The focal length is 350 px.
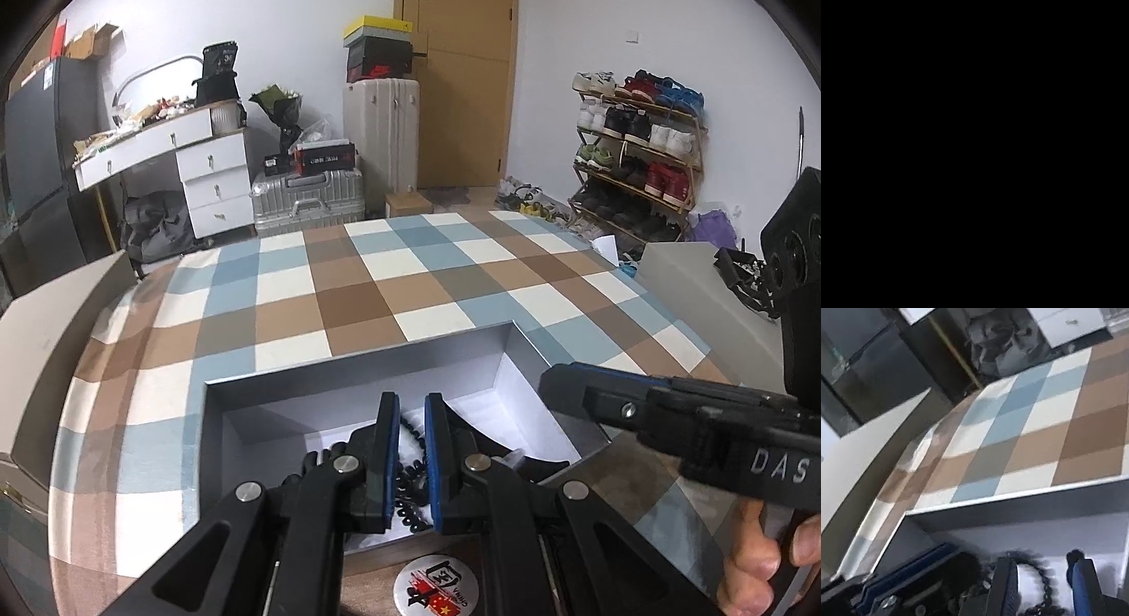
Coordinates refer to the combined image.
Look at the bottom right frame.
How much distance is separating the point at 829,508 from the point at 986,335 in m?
1.587

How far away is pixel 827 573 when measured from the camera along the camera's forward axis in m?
0.452

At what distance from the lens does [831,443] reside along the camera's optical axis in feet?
9.822

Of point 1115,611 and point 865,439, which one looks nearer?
point 1115,611

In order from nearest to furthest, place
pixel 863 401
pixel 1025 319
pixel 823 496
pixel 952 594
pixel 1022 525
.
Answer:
pixel 952 594, pixel 1022 525, pixel 823 496, pixel 1025 319, pixel 863 401

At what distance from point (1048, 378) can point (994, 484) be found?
19.6 centimetres

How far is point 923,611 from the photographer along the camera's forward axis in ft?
0.446

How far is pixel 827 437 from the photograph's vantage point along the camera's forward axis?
2.947 meters

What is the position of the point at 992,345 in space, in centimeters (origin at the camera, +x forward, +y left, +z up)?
(188.3, -8.3, 64.4)

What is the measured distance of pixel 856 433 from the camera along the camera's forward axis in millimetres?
789

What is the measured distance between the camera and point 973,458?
1.376 feet

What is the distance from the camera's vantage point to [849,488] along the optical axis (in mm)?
505

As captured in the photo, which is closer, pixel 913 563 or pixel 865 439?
pixel 913 563

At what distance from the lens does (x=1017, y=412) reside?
442mm

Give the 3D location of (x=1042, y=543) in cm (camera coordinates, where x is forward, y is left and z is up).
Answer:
(21.8, -4.2, -5.2)

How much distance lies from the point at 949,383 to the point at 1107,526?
195.9 centimetres

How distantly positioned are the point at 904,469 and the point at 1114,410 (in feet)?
1.078

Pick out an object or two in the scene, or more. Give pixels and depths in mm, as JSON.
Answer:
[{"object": "box", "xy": [1029, 498], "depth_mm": 194}]
